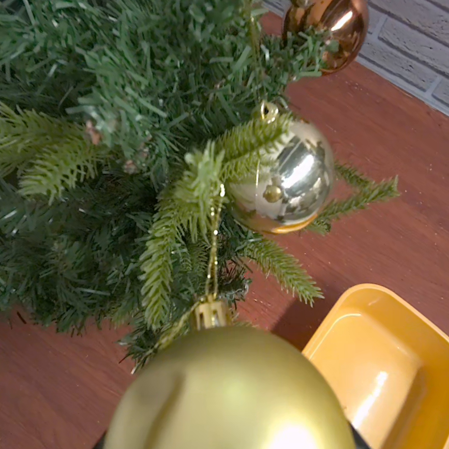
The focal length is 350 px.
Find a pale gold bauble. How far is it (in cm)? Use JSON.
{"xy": [279, 198], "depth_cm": 15.7}
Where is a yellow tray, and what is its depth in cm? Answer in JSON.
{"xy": [392, 367], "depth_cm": 44.1}
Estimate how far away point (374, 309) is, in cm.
44.5
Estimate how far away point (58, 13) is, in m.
0.14
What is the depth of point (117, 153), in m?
0.11
